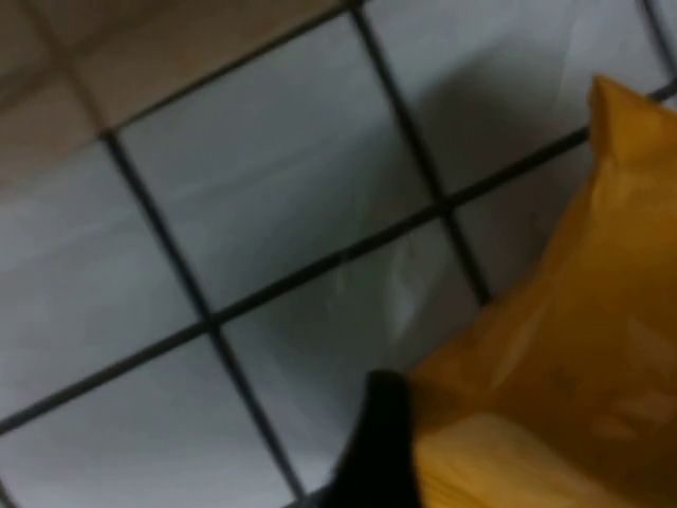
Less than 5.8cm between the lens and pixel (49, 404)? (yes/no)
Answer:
No
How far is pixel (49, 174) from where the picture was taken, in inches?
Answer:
4.5in
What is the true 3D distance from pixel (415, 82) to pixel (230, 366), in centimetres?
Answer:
6.3cm
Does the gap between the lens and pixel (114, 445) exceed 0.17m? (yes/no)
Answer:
No
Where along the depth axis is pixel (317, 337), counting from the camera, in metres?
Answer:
0.121m
